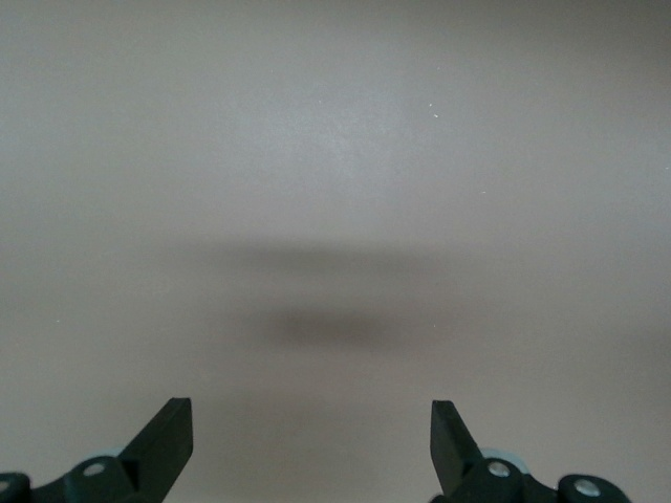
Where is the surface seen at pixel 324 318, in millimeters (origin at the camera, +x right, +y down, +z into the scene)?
(-16, 70, 469)

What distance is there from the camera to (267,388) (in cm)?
48.1

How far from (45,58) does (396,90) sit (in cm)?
36.9

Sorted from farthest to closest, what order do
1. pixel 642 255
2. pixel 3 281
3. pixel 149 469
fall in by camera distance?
pixel 642 255
pixel 3 281
pixel 149 469

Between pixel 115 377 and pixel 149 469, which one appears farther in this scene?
pixel 115 377

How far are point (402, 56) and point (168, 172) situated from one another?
0.915 ft

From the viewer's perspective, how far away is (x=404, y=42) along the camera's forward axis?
1.389 ft

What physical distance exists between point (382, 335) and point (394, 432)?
0.124 meters

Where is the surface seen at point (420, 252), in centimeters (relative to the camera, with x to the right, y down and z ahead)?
(9.3, -0.6, 45.9)

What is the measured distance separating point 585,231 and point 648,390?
8.35 inches

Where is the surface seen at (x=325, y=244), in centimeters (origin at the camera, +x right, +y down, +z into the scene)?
(-1.4, -1.4, 45.6)

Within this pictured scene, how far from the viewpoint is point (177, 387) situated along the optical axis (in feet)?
1.632

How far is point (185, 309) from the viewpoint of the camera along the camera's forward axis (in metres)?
0.465

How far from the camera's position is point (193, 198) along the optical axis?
1.460ft

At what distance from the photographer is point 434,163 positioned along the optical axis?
44.3 centimetres

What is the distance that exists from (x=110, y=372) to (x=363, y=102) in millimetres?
424

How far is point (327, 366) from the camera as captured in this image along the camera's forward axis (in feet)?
1.566

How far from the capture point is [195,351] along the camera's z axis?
47.3 cm

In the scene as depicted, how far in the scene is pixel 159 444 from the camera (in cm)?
11.3

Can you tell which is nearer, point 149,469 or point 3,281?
point 149,469

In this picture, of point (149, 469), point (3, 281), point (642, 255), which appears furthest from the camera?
point (642, 255)

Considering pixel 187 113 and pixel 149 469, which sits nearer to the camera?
pixel 149 469

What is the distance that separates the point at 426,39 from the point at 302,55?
0.428 ft
